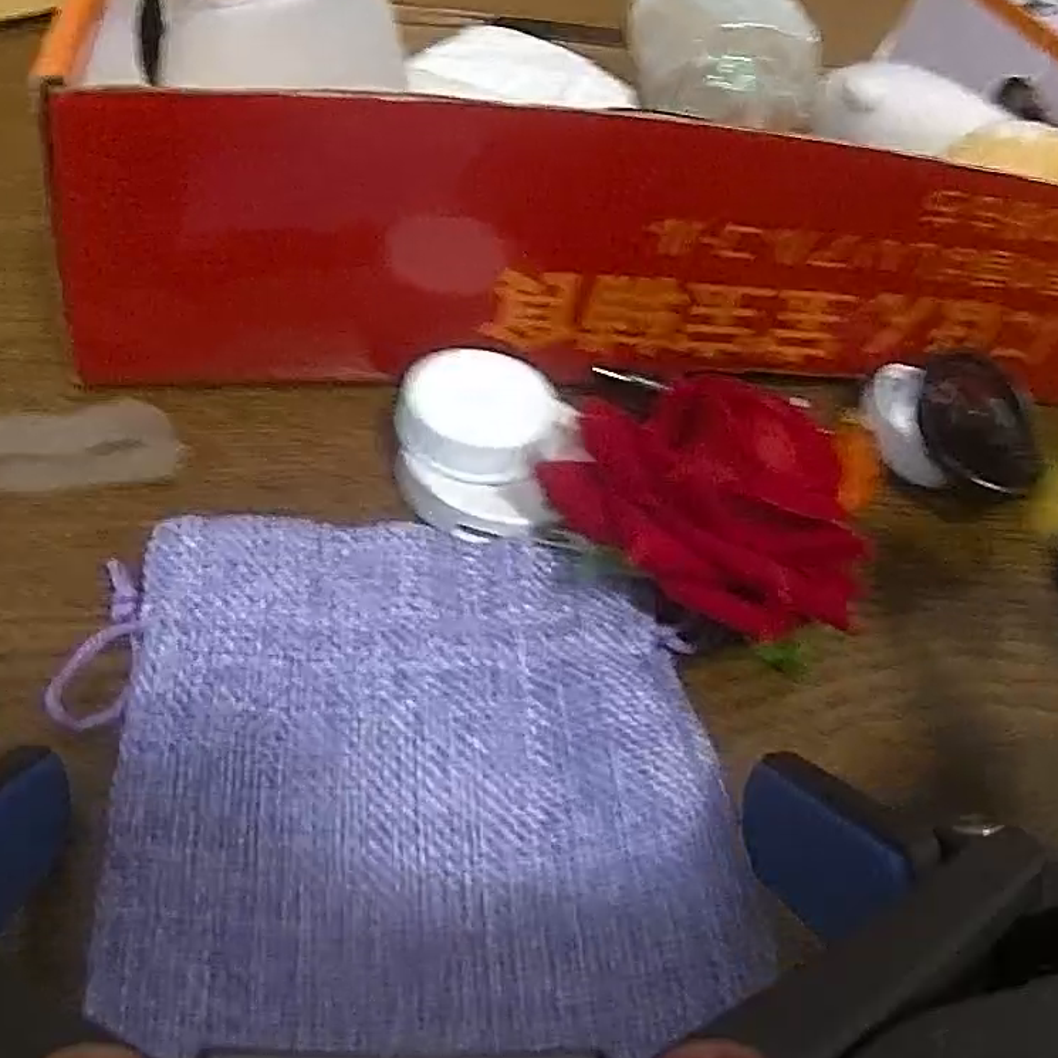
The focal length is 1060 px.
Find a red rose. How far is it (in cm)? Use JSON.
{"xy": [717, 492], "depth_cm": 17.0}
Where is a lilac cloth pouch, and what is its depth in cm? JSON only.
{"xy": [418, 798], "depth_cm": 15.9}
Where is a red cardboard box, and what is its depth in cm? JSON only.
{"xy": [237, 235], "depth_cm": 19.5}
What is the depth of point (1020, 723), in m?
0.19
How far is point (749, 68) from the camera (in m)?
0.31
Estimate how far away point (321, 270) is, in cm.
20.5
